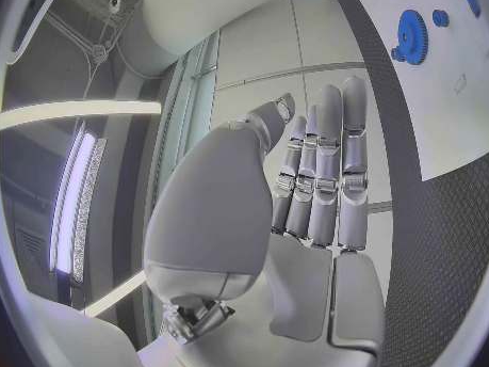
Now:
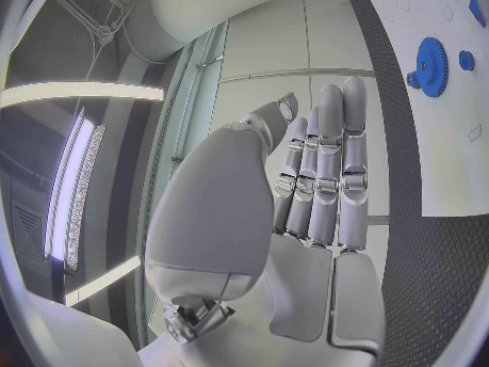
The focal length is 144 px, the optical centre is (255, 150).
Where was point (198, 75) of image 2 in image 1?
[194, 86]
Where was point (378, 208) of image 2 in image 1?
[378, 195]
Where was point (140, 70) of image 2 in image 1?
[136, 87]
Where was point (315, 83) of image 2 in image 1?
[309, 81]
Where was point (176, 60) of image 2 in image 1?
[171, 73]
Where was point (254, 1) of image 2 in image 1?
[243, 8]
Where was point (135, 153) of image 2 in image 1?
[136, 168]
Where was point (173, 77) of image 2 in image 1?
[169, 90]
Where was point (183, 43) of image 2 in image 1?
[177, 56]
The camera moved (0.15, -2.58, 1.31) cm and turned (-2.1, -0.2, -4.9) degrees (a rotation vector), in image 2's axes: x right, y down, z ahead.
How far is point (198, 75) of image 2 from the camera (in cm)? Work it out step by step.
Match in image 1: (194, 86)
Lens distortion: too large to triangulate
Depth ≈ 209.7 cm
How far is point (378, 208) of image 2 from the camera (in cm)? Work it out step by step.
Match in image 1: (378, 195)
Lens distortion: too large to triangulate
Depth ≈ 81.7 cm
